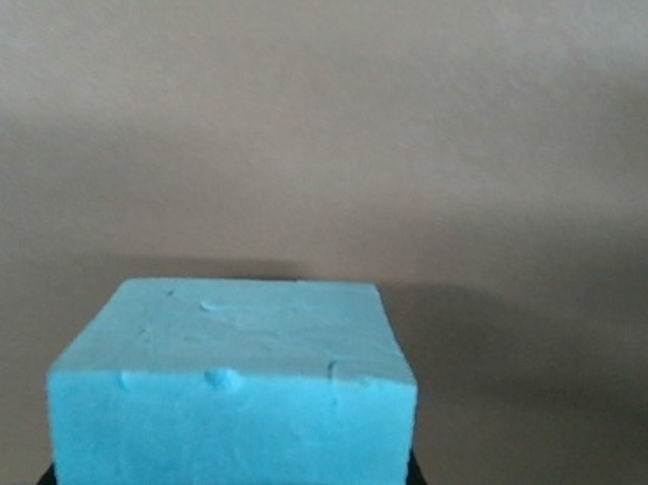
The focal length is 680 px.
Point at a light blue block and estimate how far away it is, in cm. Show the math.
Position in the image: (232, 417)
Opposite edges: (55, 453), (407, 453)
Apparent size = 407 − 55 = 352 px
Physical size ≈ 5.9 cm
Depth = focal length × physical size / apparent size = 680 × 5.9 / 352 = 11.4 cm
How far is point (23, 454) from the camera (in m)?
0.222
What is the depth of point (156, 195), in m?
0.210
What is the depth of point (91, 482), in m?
0.115
